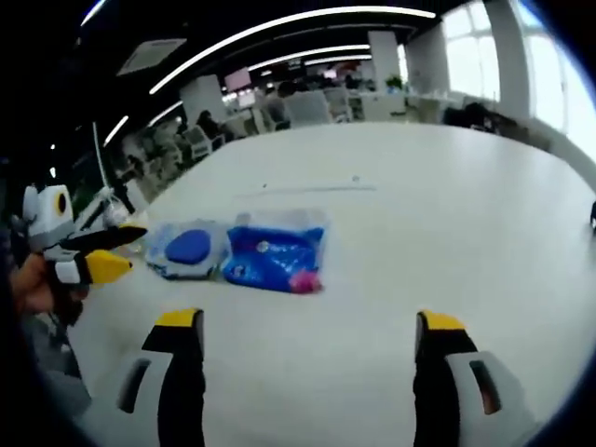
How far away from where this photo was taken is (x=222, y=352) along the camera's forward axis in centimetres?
16.6

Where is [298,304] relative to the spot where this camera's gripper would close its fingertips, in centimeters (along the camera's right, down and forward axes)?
(-2.1, 2.9, 7.4)

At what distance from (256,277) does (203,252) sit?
11.3 centimetres

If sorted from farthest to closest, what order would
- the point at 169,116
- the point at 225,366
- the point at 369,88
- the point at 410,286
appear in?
the point at 369,88 → the point at 169,116 → the point at 410,286 → the point at 225,366

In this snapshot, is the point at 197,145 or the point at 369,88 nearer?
the point at 197,145

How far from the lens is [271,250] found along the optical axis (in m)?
0.24

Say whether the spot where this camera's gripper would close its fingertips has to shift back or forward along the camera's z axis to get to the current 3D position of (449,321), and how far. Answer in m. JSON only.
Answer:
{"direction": "back", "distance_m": 0.050}

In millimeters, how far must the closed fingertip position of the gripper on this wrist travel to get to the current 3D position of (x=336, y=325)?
67

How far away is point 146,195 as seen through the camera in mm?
3222

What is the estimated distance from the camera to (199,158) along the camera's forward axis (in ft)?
8.94

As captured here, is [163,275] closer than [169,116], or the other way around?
[163,275]

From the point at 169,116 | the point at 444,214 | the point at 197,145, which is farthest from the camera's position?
the point at 169,116

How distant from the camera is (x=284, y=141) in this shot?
722 millimetres

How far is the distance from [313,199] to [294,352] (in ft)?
0.84

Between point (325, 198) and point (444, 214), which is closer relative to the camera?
point (444, 214)

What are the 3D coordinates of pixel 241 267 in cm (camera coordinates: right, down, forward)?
(-8.5, 5.3, 24.2)

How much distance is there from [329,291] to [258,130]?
12.467 feet

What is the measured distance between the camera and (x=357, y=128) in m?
0.70

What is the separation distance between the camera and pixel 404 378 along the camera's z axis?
11.8 centimetres

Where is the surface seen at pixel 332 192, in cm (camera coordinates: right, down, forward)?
(4.7, -6.4, 36.0)

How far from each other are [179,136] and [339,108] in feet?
8.92

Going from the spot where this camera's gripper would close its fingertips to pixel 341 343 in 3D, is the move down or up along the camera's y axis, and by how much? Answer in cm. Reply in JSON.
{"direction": "down", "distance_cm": 5.4}

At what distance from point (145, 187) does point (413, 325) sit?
4.96 metres

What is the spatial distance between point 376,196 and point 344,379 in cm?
28.1

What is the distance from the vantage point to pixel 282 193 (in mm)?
393

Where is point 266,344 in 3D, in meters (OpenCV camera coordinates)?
(-0.041, 0.118, 0.171)

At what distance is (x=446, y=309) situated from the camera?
0.15m
